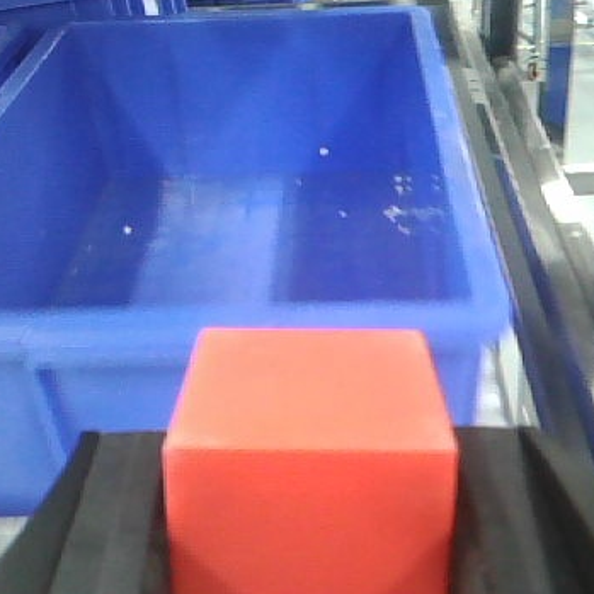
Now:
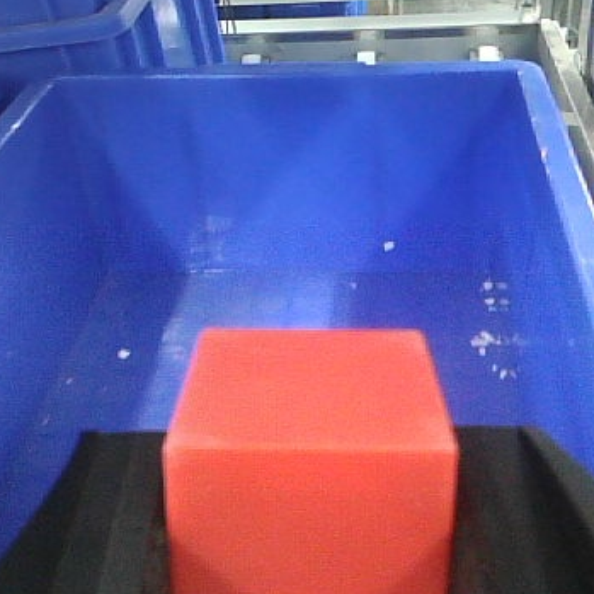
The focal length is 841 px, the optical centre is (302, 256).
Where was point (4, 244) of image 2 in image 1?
[41, 138]
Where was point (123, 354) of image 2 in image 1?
[127, 230]
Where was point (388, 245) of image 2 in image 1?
[324, 151]
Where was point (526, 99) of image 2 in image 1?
[415, 34]
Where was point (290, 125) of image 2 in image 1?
[246, 57]
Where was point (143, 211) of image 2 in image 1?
[135, 130]
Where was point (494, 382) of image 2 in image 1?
[400, 238]
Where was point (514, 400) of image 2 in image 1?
[411, 250]
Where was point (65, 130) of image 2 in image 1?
[76, 64]
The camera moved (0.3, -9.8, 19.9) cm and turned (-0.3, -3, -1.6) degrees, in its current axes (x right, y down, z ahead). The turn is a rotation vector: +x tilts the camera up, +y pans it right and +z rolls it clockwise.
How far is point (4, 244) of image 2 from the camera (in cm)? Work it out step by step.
In image 1: (41, 138)
Lens distortion: small
Without the rotation = (41, 138) rotated by (0.3, 3, 1.6) degrees = (92, 129)
Parallax in y = 129 - 244 = -115 px
Pixels from centre = 129 - 256 = -127 px
Depth = (focal length * move down - pixels from centre * move ahead) / parallax = (841 * (-9.8) - (-127) * 19.9) / (-115) = (-8241.8 - (-2527.3)) / (-115) = -5714.5 / (-115) = 49.7 cm
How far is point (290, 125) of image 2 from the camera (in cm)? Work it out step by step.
In image 1: (246, 57)
Lens distortion: small
Without the rotation = (246, 57) rotated by (0.3, 3, 1.6) degrees = (296, 52)
Parallax in y = 52 - 125 = -73 px
Pixels from centre = 52 - 256 = -204 px
Depth = (focal length * move down - pixels from centre * move ahead) / parallax = (841 * (-9.8) - (-204) * 19.9) / (-73) = (-8241.8 - (-4059.6)) / (-73) = -4182.2 / (-73) = 57.3 cm
